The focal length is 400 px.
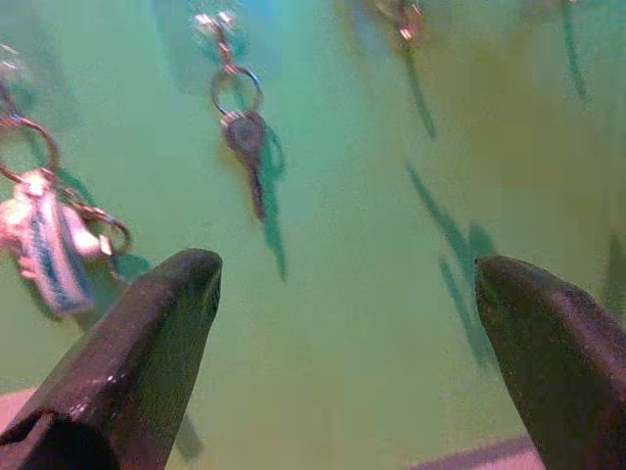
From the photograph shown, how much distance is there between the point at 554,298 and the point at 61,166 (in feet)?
0.653

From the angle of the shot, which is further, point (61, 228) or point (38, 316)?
point (38, 316)

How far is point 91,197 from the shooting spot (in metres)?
0.188

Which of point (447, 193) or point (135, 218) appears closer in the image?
point (135, 218)

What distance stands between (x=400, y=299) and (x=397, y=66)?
0.426ft

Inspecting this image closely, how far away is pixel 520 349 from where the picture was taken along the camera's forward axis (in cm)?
8.2

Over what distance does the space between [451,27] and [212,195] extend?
0.469ft

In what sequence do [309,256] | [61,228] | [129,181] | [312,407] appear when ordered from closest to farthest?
[61,228] < [129,181] < [309,256] < [312,407]

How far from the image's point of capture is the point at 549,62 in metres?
0.208

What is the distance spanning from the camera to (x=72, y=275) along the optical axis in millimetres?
167

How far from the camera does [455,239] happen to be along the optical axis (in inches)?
9.21

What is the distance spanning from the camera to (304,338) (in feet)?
0.772

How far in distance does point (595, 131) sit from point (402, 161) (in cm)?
11.5

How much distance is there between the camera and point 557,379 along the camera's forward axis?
7.1 cm

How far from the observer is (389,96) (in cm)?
20.0

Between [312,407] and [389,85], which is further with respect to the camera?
[312,407]

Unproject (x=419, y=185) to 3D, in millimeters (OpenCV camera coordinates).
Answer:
(56, -27, 219)

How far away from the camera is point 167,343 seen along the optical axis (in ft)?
0.229

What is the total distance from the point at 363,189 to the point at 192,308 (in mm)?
146

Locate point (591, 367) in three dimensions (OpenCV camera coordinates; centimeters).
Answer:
(4.3, 2.1, 6.2)

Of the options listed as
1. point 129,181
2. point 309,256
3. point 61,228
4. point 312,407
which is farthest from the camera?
point 312,407

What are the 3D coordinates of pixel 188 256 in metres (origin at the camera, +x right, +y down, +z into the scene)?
(-0.030, 0.005, 0.092)
